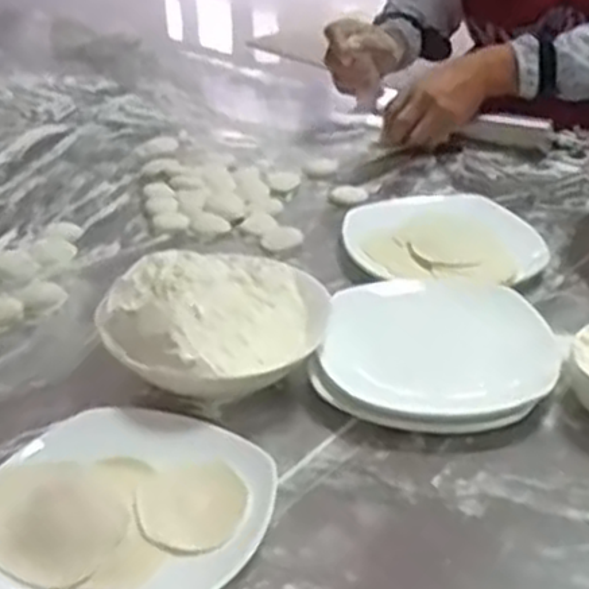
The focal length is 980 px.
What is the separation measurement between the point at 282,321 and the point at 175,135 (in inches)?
20.03

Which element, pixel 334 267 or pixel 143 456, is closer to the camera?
pixel 143 456

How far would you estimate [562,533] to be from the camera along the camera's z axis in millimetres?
603

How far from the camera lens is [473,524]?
0.612 m

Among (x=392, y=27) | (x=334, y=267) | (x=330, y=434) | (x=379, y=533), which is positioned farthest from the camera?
(x=392, y=27)

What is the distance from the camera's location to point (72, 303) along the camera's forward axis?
838 mm

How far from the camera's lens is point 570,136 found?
43.86 inches

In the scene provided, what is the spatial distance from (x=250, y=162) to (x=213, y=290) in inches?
14.83

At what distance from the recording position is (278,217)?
97.7cm

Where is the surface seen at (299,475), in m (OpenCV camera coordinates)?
(0.004, 0.123, 0.660)

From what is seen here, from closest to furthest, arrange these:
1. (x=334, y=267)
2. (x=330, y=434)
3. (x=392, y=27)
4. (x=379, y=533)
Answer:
(x=379, y=533)
(x=330, y=434)
(x=334, y=267)
(x=392, y=27)

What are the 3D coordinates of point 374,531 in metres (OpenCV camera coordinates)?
(0.050, 0.150, 0.612)

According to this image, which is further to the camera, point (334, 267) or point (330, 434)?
point (334, 267)

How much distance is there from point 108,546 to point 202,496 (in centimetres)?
9.5

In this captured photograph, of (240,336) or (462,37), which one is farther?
(462,37)

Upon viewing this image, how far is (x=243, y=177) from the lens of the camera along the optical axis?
106.2 cm

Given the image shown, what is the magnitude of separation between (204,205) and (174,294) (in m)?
0.311

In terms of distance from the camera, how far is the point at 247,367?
2.253ft

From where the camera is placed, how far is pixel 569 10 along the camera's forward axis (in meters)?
1.213

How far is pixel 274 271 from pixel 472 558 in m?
0.294

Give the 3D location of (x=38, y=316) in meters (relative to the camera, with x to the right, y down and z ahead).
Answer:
(-0.212, 0.018, 0.819)

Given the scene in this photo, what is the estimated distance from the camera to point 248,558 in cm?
56.8

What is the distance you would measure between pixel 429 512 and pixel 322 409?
12.9 centimetres
